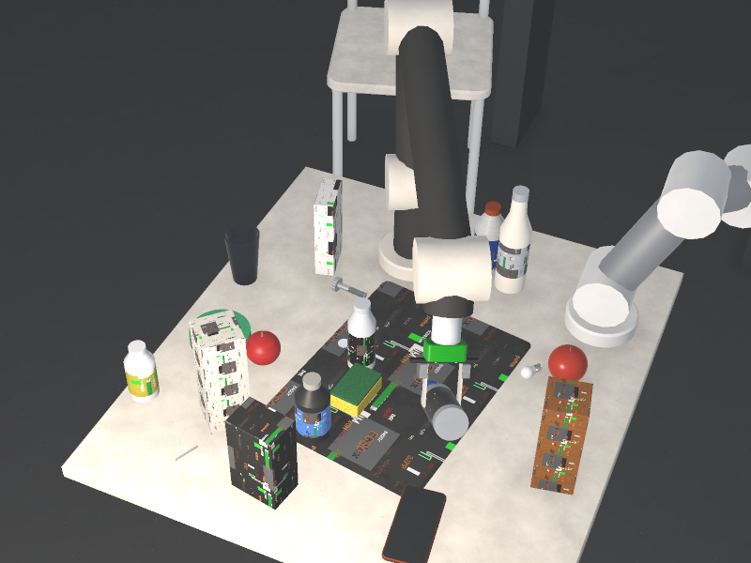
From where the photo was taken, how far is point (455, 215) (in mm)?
1890

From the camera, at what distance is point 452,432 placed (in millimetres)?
1869

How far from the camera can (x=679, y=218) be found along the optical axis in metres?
1.94

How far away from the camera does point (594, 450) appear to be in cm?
199.4

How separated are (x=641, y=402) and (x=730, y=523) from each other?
0.39m

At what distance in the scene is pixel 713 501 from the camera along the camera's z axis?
8.793 feet

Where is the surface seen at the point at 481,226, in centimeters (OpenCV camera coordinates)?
(20.3, -10.6, 225.6)

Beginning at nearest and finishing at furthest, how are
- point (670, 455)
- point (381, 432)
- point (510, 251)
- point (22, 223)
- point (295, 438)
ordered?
point (295, 438) < point (381, 432) < point (510, 251) < point (670, 455) < point (22, 223)

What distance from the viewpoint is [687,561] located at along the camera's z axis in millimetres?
2559

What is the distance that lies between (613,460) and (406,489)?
0.36 meters

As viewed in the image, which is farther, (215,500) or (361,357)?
(361,357)

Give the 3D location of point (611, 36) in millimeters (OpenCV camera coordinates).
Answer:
(847, -881, 4204)

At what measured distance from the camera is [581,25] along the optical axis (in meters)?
4.25

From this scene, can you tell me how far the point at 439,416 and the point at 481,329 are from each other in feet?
1.25

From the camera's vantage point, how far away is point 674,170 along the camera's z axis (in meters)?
1.97

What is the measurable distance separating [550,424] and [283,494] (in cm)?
44.3

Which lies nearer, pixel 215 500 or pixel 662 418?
pixel 215 500
